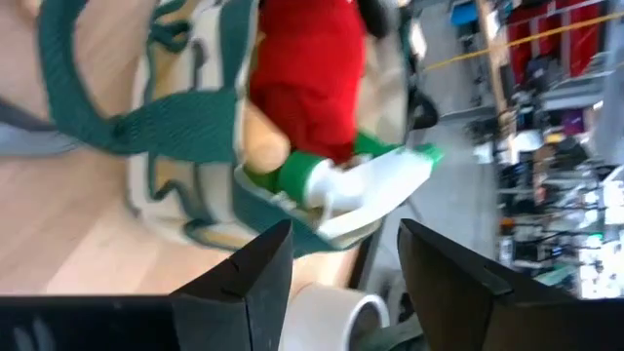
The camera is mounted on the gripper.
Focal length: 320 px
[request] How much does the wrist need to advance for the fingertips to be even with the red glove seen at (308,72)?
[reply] around 2.7 in
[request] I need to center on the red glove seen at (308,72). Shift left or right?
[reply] left
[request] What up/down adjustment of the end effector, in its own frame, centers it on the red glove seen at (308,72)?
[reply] 2.0 in up
